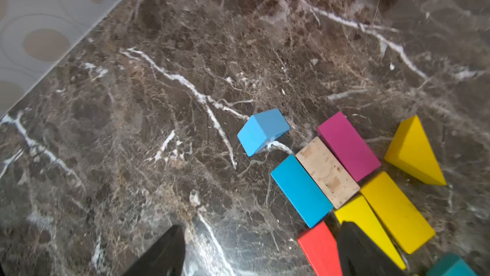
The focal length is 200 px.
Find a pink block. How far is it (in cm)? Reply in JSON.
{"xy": [336, 131], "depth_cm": 20.3}
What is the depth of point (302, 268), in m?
0.194
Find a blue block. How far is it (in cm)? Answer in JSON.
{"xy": [312, 205], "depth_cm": 19.2}
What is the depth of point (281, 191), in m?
0.213
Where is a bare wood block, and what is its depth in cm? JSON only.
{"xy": [334, 181], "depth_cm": 19.4}
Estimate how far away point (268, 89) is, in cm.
24.1
